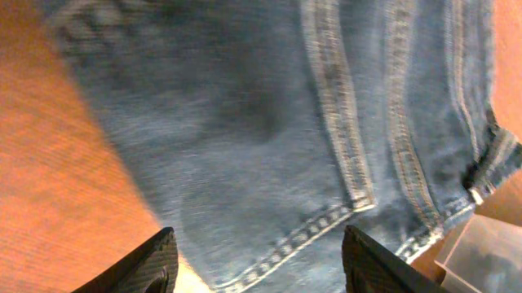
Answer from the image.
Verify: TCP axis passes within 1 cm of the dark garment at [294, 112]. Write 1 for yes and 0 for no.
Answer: 0
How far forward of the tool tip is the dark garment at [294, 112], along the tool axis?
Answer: About 0.094 m
